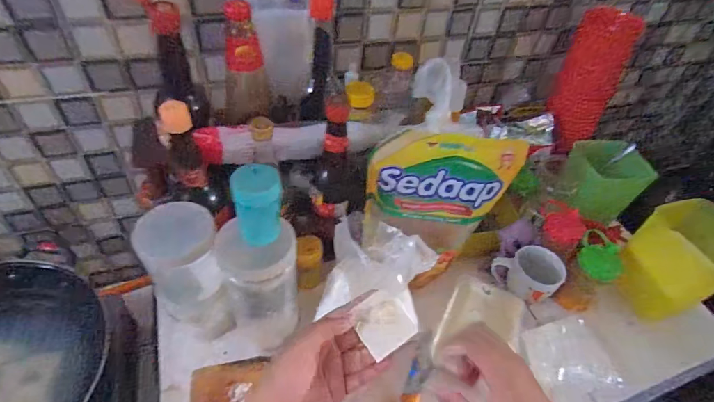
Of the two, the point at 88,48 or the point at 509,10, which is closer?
the point at 88,48

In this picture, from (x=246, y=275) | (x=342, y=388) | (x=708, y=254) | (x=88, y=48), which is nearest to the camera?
(x=342, y=388)

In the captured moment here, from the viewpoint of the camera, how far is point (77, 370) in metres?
0.574

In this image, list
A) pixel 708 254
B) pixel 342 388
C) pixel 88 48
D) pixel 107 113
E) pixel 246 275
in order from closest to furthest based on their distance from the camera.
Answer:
pixel 342 388 < pixel 246 275 < pixel 88 48 < pixel 107 113 < pixel 708 254

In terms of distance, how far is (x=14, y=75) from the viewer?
513 mm

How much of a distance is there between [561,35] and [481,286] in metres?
0.497

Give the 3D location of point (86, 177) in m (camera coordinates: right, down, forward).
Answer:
(-0.442, -0.039, 0.650)

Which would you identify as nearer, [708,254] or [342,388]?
[342,388]

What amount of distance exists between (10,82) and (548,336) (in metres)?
0.837

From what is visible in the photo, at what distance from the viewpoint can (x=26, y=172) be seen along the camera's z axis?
2.011ft

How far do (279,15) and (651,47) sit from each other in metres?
0.829

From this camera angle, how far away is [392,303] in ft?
1.301

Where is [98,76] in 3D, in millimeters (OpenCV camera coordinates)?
(-356, -172, 548)

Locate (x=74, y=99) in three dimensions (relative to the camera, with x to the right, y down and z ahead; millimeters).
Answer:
(-399, -143, 562)

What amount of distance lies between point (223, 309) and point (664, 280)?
2.501ft

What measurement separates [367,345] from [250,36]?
399mm

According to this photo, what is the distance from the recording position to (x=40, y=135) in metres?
0.580

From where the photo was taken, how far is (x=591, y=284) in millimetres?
675

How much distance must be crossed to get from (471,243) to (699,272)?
394 mm

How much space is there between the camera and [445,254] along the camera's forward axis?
61.3 centimetres

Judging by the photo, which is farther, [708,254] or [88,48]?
[708,254]

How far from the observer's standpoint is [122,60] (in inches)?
21.35

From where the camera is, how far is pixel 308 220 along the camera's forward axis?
0.614 meters
